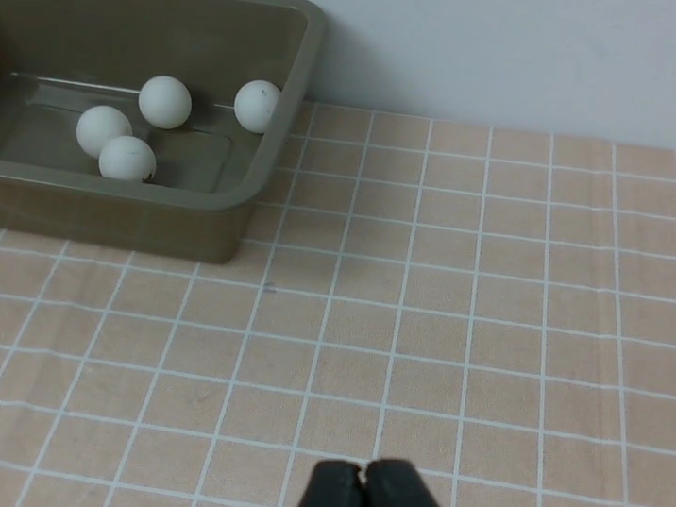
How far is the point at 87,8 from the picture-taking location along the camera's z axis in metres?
0.673

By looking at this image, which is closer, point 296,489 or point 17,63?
point 296,489

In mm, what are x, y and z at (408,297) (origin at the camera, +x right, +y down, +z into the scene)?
(47, 30, 574)

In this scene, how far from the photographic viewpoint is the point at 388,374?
534 millimetres

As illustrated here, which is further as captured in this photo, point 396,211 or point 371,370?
point 396,211

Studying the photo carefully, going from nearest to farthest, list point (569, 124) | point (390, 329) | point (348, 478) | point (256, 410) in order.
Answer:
point (348, 478) → point (256, 410) → point (390, 329) → point (569, 124)

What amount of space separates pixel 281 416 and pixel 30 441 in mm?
148

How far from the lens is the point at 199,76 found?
27.37 inches

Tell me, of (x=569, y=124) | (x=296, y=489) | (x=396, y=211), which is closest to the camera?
(x=296, y=489)

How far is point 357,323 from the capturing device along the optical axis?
560 mm

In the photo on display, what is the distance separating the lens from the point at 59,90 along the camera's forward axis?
0.717 m

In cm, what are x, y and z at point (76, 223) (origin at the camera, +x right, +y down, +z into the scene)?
(-17.5, -2.0, 57.7)

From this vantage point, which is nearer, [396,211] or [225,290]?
[225,290]

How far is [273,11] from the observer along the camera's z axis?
2.100 feet

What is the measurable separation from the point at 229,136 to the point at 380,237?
0.157 meters

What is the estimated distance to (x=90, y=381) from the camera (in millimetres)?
527

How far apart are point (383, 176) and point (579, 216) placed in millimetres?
147

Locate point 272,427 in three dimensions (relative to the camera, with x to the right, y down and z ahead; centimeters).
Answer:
(-3.9, 10.4, 50.7)

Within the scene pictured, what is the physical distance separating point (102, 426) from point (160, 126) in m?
0.261

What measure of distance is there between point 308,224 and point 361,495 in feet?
1.705

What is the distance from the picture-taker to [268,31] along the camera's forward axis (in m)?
0.653

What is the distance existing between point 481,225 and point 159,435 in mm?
272

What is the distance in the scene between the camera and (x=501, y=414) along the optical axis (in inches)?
20.27
